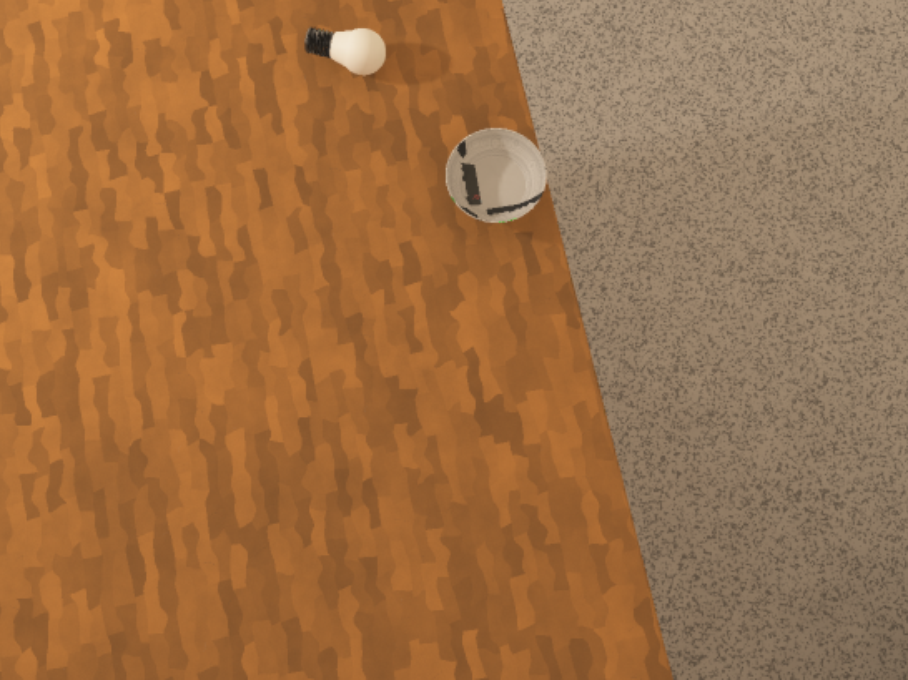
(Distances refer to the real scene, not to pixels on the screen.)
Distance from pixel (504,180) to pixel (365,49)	7.0 inches
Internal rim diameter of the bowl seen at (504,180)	3.5 inches
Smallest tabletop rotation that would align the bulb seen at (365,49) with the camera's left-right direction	14°
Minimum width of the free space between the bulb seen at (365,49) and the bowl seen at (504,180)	4.4 inches
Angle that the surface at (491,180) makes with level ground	0°
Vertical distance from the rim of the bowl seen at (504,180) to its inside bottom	1.0 inches
